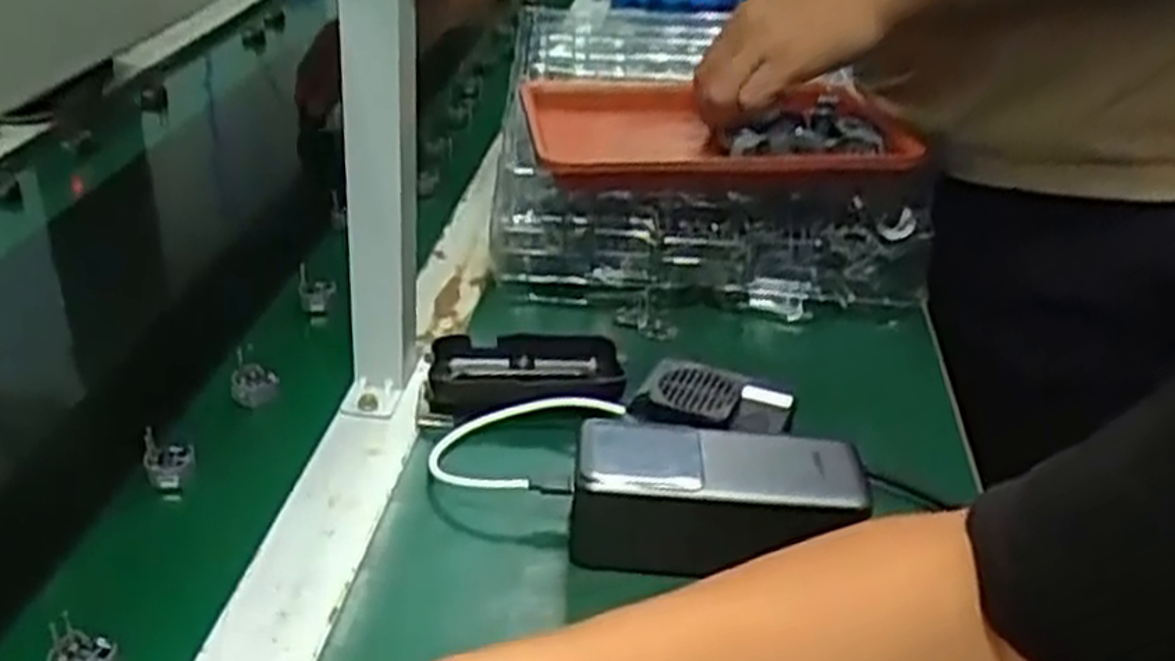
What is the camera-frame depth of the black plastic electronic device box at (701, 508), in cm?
49.4
